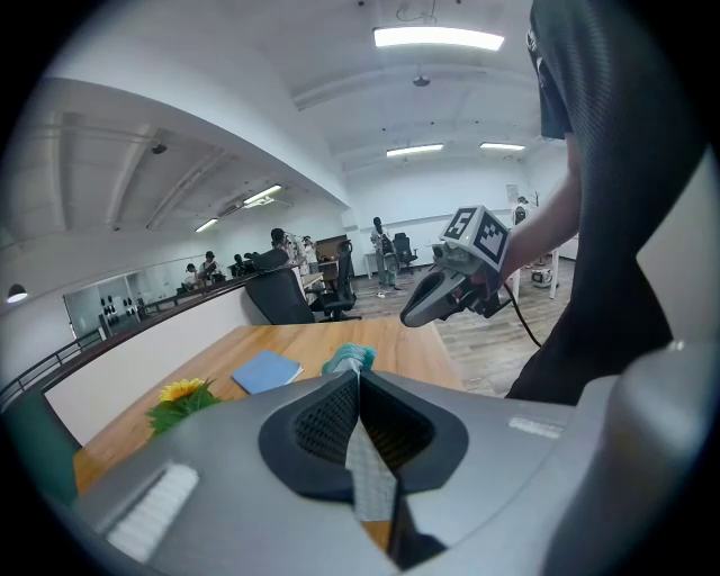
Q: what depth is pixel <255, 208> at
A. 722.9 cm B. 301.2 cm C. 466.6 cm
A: C. 466.6 cm
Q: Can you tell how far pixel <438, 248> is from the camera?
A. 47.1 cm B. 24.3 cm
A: B. 24.3 cm
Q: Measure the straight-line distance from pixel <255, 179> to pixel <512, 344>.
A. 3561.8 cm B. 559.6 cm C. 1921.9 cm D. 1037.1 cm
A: B. 559.6 cm
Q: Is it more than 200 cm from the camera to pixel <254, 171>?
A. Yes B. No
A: A. Yes
